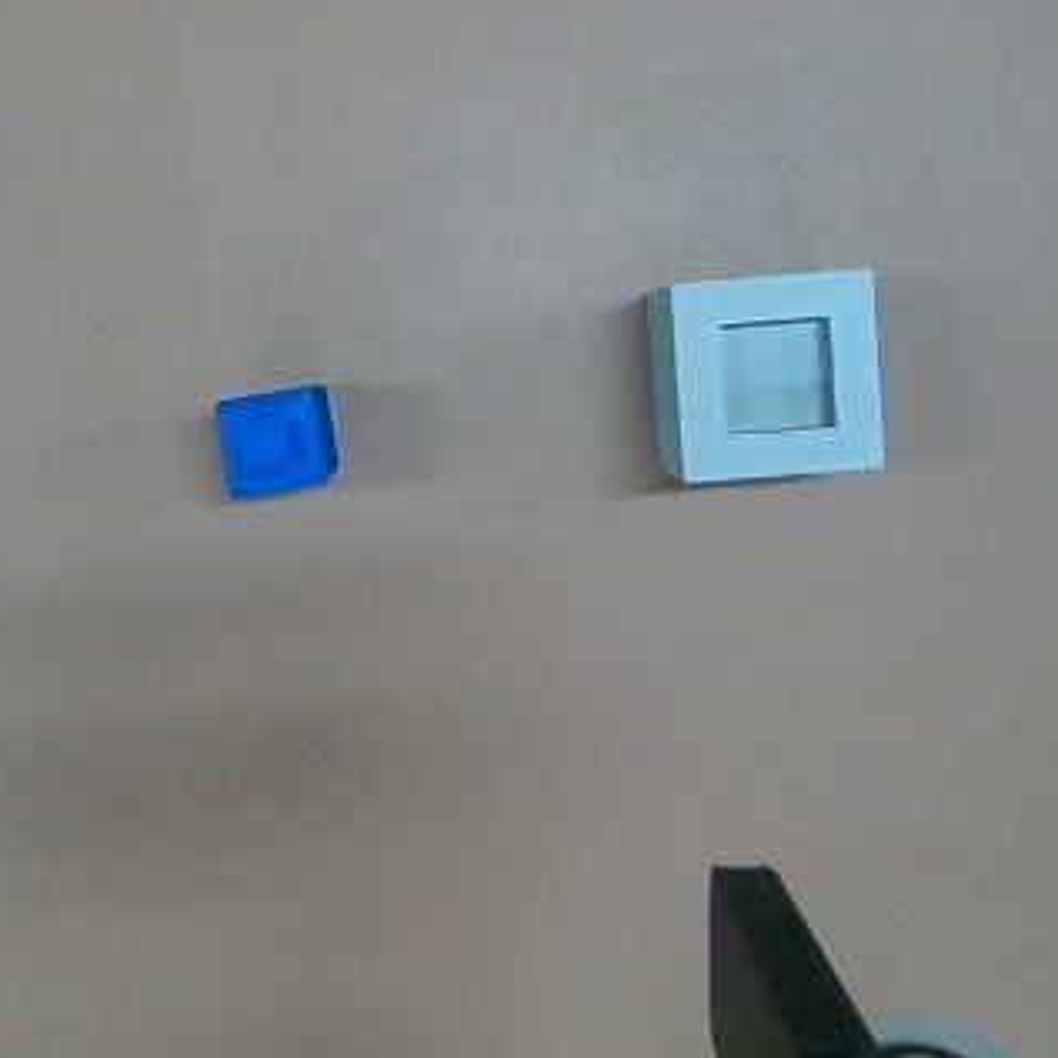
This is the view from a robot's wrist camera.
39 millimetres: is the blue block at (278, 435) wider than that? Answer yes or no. Yes
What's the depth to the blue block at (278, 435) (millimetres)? ~595 millimetres
